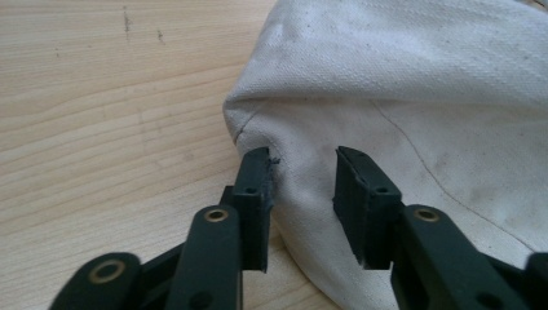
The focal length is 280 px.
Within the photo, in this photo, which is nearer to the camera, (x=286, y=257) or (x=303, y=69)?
(x=303, y=69)

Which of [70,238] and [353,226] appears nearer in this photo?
[353,226]

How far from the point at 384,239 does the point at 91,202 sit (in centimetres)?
13.2

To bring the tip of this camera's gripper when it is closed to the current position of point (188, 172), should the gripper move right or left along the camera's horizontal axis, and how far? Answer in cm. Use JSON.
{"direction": "left", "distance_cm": 5.5}

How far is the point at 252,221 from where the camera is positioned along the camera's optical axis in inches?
2.94

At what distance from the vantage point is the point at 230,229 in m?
0.065

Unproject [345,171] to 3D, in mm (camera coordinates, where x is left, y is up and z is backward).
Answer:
(-23, -5, -90)

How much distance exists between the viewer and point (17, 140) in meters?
0.145

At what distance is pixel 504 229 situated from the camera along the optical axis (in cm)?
12.1

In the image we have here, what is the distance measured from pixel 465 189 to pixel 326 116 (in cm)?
7.4

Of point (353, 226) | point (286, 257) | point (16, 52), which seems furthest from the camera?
point (16, 52)

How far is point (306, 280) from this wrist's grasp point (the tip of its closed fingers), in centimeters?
5.8

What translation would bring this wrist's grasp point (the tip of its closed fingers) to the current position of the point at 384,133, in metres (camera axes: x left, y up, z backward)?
(-0.038, 0.011, -0.011)

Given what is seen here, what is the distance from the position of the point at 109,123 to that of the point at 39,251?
2.76 inches

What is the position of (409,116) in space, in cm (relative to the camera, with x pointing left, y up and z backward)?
(-5.6, 1.6, -11.6)

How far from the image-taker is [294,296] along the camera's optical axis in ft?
0.405

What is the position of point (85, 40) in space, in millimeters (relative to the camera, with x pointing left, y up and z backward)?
(126, 76, -185)

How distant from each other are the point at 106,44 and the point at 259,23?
0.108 m

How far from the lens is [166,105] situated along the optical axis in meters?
0.167

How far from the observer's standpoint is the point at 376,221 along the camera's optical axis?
0.245ft

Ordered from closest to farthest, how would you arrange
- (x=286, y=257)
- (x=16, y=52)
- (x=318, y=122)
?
(x=318, y=122), (x=286, y=257), (x=16, y=52)

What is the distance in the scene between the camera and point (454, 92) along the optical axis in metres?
0.089

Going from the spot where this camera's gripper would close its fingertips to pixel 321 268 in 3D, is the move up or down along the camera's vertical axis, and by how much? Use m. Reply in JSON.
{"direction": "down", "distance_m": 0.038}

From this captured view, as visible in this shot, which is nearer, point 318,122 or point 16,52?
point 318,122

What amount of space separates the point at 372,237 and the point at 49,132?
168 mm

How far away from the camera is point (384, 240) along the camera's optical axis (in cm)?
7.6

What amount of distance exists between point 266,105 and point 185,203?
0.071 m
